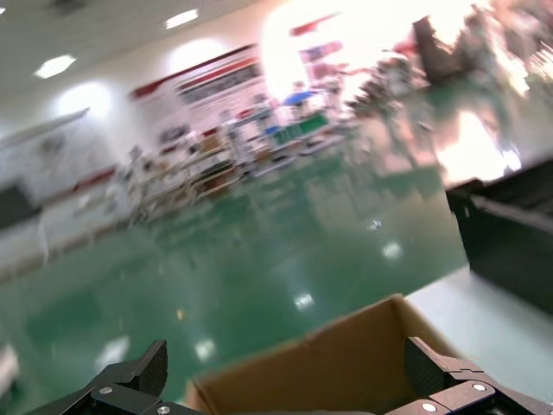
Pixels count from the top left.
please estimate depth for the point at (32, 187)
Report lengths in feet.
19.3
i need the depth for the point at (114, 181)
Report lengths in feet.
20.0
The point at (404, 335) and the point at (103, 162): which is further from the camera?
point at (103, 162)
